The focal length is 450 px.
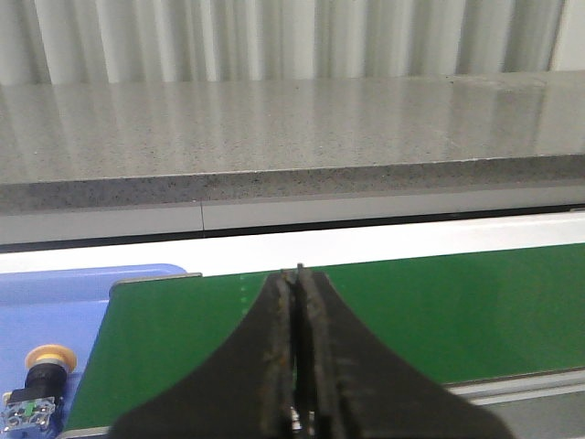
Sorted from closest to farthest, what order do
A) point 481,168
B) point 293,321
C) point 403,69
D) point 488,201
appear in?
point 293,321, point 481,168, point 488,201, point 403,69

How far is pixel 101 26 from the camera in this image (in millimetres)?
996

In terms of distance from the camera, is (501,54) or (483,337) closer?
(483,337)

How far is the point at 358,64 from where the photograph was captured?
115.4cm

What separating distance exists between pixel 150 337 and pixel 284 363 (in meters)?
0.30

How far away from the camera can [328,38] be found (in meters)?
1.12

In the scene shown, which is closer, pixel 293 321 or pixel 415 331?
pixel 293 321

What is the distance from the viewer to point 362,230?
613mm

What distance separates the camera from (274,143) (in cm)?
67.2

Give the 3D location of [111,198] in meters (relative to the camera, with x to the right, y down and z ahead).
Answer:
(-0.226, -0.002, 0.561)

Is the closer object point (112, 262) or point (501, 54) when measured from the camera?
point (112, 262)

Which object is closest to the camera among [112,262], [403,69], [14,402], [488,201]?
[14,402]

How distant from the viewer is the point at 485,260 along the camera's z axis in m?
0.43

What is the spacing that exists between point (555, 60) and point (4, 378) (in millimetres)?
1399

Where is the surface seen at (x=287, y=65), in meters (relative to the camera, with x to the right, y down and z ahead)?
(-0.015, -0.336, 1.129)

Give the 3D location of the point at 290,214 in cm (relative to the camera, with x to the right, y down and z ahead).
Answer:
(-0.4, 2.1, 61.7)

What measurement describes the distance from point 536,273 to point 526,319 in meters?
0.07

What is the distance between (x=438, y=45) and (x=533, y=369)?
1.03m

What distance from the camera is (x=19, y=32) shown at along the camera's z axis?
1002 millimetres

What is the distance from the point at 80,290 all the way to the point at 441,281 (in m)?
0.36

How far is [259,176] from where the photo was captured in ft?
1.88

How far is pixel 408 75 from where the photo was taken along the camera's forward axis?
1.16 meters

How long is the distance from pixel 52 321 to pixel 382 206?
422 millimetres
